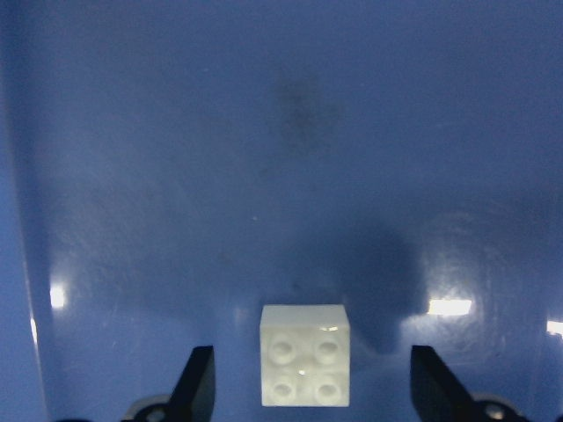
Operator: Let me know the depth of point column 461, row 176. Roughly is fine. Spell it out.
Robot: sixteen centimetres
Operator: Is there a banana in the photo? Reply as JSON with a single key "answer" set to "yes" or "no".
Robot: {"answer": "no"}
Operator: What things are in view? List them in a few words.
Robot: pale block, blue surface, dark gripper fingers
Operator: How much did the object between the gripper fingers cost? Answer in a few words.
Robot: Can't tell from the photo.
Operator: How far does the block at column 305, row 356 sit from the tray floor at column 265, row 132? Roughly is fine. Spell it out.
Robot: nine centimetres
